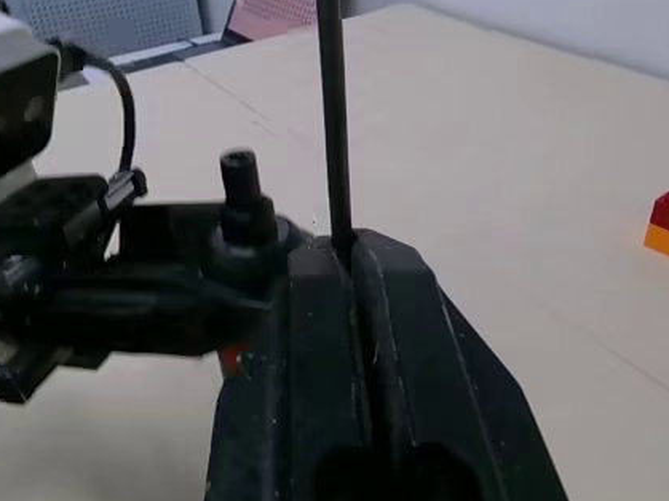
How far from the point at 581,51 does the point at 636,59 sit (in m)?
0.064

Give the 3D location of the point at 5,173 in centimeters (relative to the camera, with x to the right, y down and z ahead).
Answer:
(-10.4, -2.4, 18.8)

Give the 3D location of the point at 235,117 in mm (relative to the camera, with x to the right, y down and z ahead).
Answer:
(-102, -138, 634)

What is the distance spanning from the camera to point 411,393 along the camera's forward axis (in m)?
0.064

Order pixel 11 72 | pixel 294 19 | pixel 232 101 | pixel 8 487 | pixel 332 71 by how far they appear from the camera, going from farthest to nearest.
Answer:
pixel 294 19 > pixel 232 101 > pixel 8 487 > pixel 11 72 > pixel 332 71

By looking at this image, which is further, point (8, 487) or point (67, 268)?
point (8, 487)

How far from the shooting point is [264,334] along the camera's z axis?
2.88 inches

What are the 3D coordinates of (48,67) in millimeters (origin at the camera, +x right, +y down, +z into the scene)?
(-91, -58, 188)

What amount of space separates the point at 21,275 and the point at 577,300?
329 mm

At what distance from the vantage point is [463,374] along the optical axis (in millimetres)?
67

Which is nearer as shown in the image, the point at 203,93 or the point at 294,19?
the point at 203,93

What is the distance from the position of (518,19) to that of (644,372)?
22.38 inches

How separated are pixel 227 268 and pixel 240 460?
126 millimetres

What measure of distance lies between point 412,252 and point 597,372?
31.2 centimetres

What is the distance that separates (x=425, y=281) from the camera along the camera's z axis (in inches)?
3.06

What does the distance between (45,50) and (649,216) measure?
1.420ft

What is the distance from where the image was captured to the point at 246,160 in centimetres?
17.7

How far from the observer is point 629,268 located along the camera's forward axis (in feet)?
1.408

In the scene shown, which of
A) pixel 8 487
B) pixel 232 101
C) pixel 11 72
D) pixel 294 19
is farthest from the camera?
pixel 294 19

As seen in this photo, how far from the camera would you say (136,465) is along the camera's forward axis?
30.5 centimetres

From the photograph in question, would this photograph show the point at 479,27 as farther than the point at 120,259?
Yes

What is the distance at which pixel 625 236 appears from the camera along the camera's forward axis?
45.5 cm

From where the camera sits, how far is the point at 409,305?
74 mm
